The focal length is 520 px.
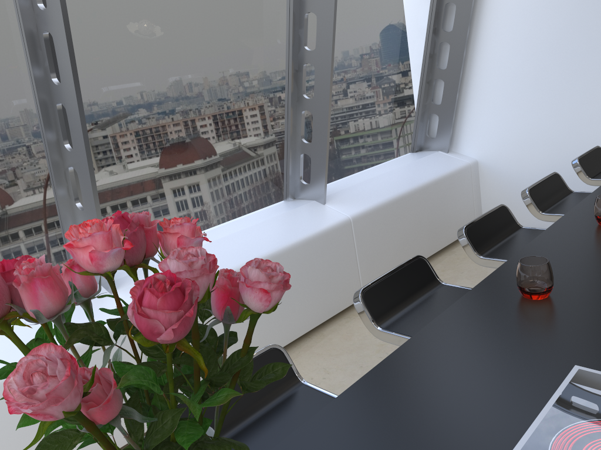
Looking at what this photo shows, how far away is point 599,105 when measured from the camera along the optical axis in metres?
3.64

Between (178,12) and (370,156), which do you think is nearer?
(178,12)

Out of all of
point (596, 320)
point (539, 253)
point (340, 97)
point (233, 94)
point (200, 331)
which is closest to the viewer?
point (200, 331)

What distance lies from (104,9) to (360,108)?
6.80ft

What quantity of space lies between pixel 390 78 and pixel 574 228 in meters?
2.49

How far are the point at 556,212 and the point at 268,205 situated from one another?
1.83 m

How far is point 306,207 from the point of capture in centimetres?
349

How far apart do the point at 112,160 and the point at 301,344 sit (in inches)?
60.3

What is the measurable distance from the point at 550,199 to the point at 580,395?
5.78 feet

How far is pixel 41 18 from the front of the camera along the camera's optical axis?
211 cm

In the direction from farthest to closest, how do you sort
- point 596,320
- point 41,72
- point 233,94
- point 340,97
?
1. point 340,97
2. point 233,94
3. point 41,72
4. point 596,320

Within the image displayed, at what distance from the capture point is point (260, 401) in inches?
54.3

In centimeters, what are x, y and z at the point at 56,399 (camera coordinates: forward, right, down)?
(40, -19, 13)

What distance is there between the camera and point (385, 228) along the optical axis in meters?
3.65

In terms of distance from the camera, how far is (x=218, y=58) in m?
2.89

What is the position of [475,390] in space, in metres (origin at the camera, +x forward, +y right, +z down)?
(1.11, 0.37, 0.35)

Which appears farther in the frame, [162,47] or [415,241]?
[415,241]

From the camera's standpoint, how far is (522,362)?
3.86 ft

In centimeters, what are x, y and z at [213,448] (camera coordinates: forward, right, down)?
(54, -9, 23)

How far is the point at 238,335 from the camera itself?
2.85 metres

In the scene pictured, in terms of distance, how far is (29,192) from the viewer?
2418 millimetres

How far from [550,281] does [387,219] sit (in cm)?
225

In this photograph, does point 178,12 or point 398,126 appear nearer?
point 178,12
